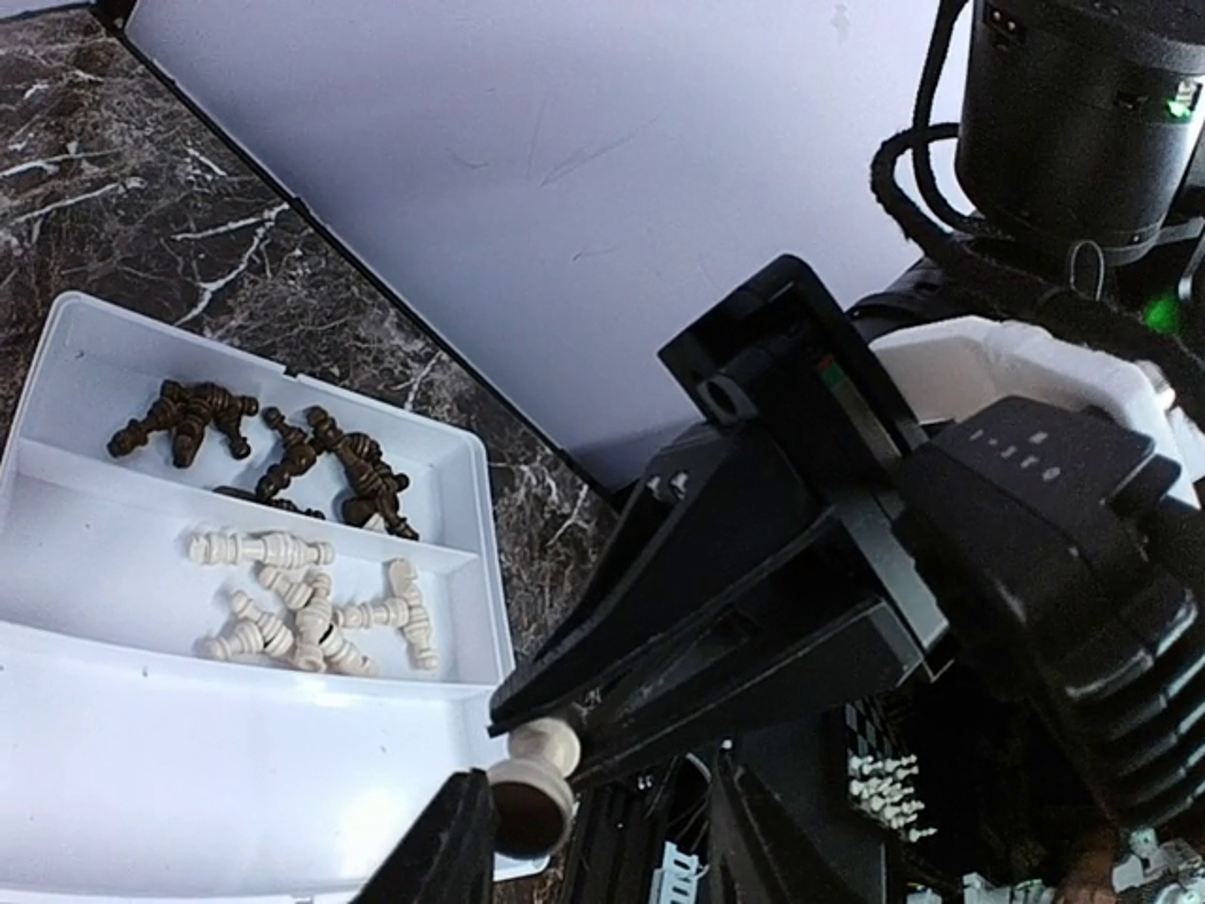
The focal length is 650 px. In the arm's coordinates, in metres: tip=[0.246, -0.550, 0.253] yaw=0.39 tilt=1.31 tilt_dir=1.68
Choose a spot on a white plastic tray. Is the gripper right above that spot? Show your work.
White plastic tray: at (170, 773)
Going straight down, the gripper lands at: (215, 848)
Error right in the image ≈ -0.027 m
Error up in the image ≈ 0.026 m
Image right, in the arm's axes = (cos(yaw), sin(yaw)) = (cos(0.39), sin(0.39)) = (0.925, 0.380)
Image up, in the arm's axes = (-sin(yaw), cos(yaw)) = (-0.380, 0.925)
Move = error right × image right + error up × image up = -0.027 × (0.925, 0.380) + 0.026 × (-0.380, 0.925) = (-0.035, 0.014) m
Goal = tip + move = (0.246, -0.550) + (-0.035, 0.014) = (0.211, -0.536) m
Length of the move = √((-0.035)² + 0.014²) = 0.038 m
Lined up (within 0.02 m)? 0.038 ≥ 0.02, so no
